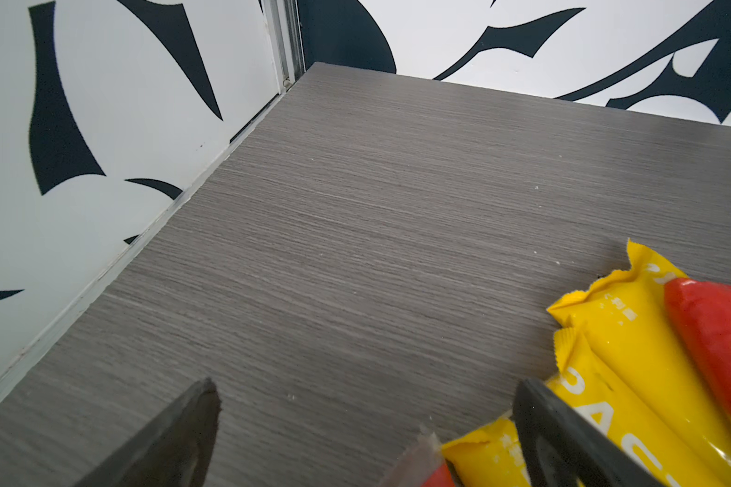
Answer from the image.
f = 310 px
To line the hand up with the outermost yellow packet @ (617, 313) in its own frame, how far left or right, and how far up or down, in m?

Right by 0.140 m, down by 0.031 m

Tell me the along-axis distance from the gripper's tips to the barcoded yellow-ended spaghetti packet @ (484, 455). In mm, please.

~14 mm

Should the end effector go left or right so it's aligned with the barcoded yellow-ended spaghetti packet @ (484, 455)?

Right

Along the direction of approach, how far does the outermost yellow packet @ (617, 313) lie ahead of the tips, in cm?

~6.8 cm

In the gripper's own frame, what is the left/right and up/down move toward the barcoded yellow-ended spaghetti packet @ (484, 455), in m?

Right by 0.052 m, down by 0.054 m

